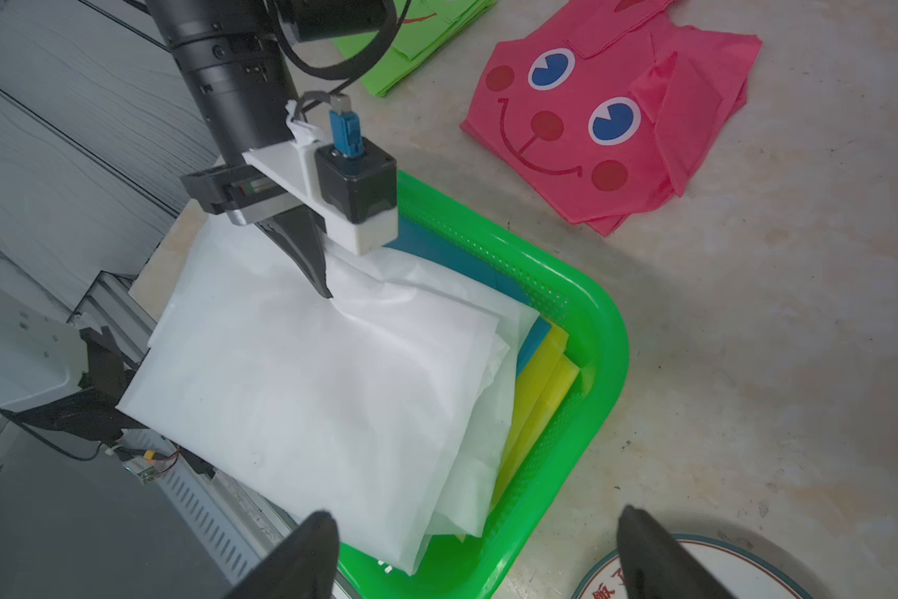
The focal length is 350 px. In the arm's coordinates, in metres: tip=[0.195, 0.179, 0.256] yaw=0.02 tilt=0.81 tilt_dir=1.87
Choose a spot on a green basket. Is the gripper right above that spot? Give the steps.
Green basket: pixel (456, 580)
Where the gripper would land: (546, 465)
Error right in the picture ≈ -0.068 m
Error up in the picture ≈ -0.074 m
Picture right, in the arm's axes = (cos(yaw), sin(yaw)) = (cos(0.02), sin(0.02)) = (1.000, 0.020)
Picture up, in the arm's axes = (-sin(yaw), cos(yaw)) = (-0.020, 1.000)
Move = error right * picture right + error up * picture up = -0.068 * (1.000, 0.020) + (-0.074) * (-0.020, 1.000) = (-0.067, -0.075) m
Goal = tip + move = (0.195, 0.179) + (-0.067, -0.075) = (0.128, 0.104) m
Distance to move = sqrt((-0.067)^2 + (-0.075)^2) = 0.101 m
Lined up (within 0.02 m)? 0.101 >= 0.02, so no
